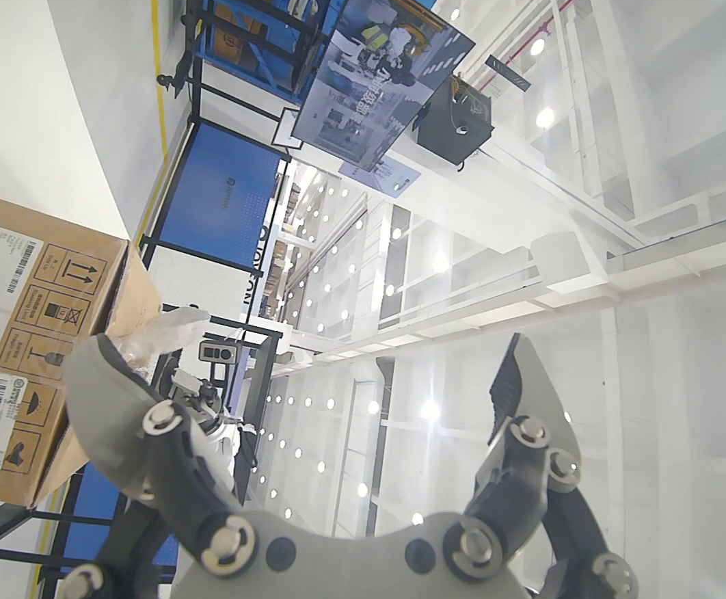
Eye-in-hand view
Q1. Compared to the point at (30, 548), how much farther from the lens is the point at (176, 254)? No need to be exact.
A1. The point at (176, 254) sits 1.4 meters further back.

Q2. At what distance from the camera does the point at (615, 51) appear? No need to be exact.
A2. I'd estimate 4.8 meters.

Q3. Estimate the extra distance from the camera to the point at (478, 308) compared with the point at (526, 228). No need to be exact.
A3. The gap is 1.3 meters.

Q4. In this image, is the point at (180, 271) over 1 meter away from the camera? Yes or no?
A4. Yes

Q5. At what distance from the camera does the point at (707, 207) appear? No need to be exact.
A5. That's 4.6 meters.

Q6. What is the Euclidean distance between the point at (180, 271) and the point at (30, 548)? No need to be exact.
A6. Roughly 2.5 meters.

